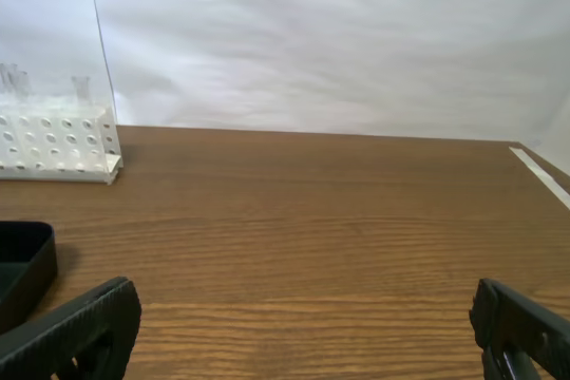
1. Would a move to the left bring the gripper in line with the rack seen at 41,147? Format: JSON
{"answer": true}
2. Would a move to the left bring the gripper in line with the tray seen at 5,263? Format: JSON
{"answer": true}
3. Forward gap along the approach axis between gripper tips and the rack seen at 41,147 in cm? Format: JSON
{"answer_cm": 30.4}
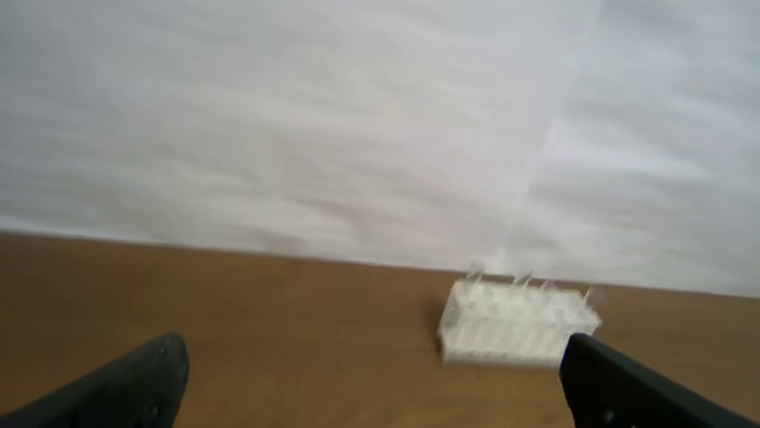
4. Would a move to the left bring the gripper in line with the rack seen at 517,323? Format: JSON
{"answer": false}
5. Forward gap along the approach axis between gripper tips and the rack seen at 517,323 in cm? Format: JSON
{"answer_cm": 29.8}
